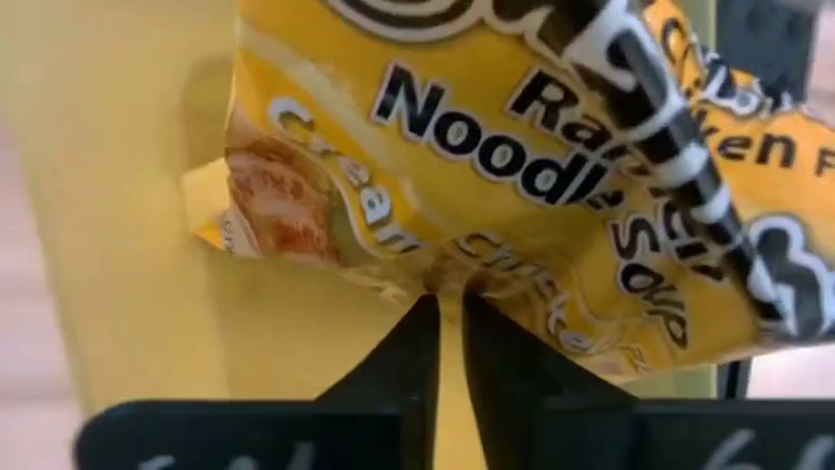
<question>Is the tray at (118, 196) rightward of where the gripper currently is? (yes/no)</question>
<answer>no</answer>
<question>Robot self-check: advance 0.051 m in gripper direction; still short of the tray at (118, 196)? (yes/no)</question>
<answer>no</answer>
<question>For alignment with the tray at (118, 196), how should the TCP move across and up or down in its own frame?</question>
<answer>left by 0.099 m and up by 0.023 m</answer>
